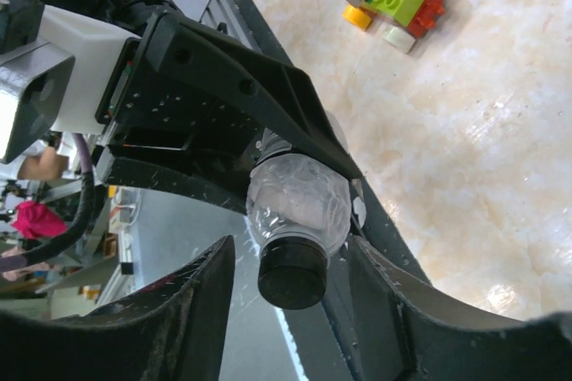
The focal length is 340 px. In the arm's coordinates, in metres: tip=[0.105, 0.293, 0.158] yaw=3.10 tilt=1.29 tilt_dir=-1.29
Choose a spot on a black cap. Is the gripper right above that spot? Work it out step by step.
Black cap: pixel (292, 269)
Spot straight below the gripper: (292, 240)
Offset right in the picture ~ 0.008 m
Offset up in the picture ~ -0.013 m
Picture right, in the arm's axes = (cos(yaw), sin(yaw)) = (cos(3.10), sin(3.10)) = (-0.999, 0.042)
Picture up, in the arm's axes = (-sin(yaw), cos(yaw)) = (-0.042, -0.999)
Move = offset right * picture right + offset up * picture up = 0.008 * (-0.999, 0.042) + (-0.013) * (-0.042, -0.999) = (-0.007, 0.013) m
Target = tip + move = (0.105, 0.293) + (-0.007, 0.013) = (0.098, 0.306) m
Distance to move = sqrt((-0.007)**2 + 0.013**2) = 0.015 m
Lined up (within 0.02 m)? 0.015 < 0.02, so yes
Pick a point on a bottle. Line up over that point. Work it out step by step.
Bottle: pixel (297, 192)
Spot straight below the gripper: (292, 240)
Offset right in the picture ~ -0.005 m
Offset up in the picture ~ 0.024 m
Picture right, in the arm's axes = (cos(yaw), sin(yaw)) = (cos(3.10), sin(3.10)) = (-0.999, 0.042)
Picture up, in the arm's axes = (-sin(yaw), cos(yaw)) = (-0.042, -0.999)
Move = offset right * picture right + offset up * picture up = -0.005 * (-0.999, 0.042) + 0.024 * (-0.042, -0.999) = (0.004, -0.024) m
Target = tip + move = (0.105, 0.293) + (0.004, -0.024) = (0.109, 0.269) m
Distance to move = sqrt(0.004**2 + (-0.024)**2) = 0.024 m
Lined up to begin with (within 0.02 m)? 0.024 >= 0.02, so no
